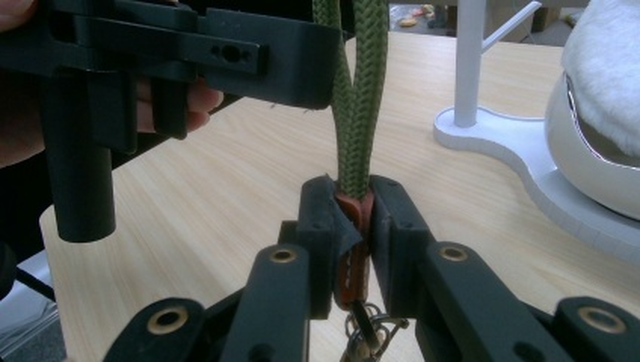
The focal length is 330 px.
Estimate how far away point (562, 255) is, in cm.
20.9
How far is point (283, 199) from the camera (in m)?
0.308
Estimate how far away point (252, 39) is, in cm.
9.6
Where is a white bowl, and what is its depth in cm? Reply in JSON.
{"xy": [596, 168], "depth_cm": 17.8}
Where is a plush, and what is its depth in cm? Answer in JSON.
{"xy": [601, 56], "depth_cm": 17.8}
